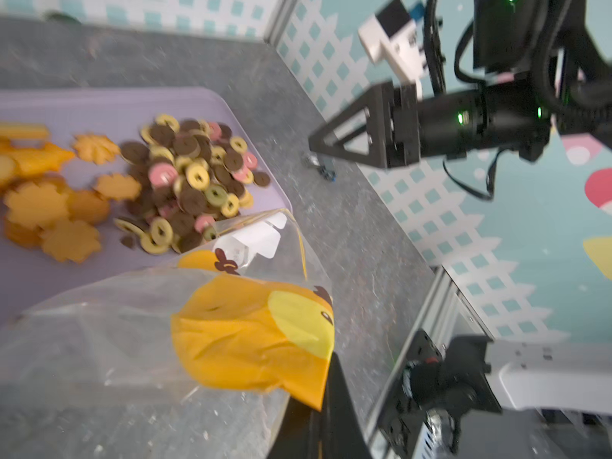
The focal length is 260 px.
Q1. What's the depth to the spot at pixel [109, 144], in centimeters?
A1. The depth is 33.3 cm.

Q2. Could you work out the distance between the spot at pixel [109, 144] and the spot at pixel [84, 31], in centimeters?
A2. They're about 20.9 cm apart.

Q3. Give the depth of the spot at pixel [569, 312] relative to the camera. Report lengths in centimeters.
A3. The spot at pixel [569, 312] sits about 51.6 cm away.

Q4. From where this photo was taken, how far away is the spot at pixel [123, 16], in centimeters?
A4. Around 46.7 cm.

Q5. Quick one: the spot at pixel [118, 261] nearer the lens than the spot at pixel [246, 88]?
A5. yes

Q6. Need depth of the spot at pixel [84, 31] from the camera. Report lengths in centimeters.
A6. I'd say 39.5 cm.

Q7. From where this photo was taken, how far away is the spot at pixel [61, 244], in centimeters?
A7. 25.8 cm, roughly.

